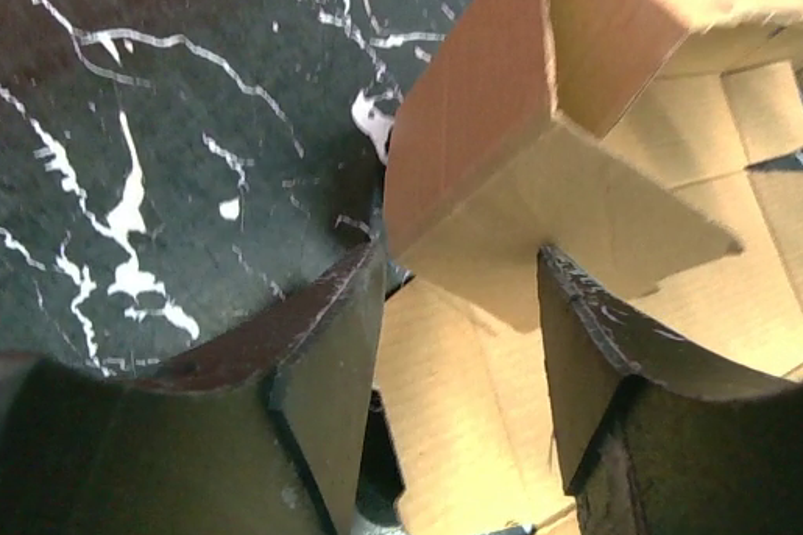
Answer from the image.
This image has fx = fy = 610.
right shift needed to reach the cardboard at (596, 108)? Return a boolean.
True
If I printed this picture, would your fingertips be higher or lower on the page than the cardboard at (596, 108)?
Lower
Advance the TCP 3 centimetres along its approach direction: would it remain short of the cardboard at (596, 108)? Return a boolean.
False
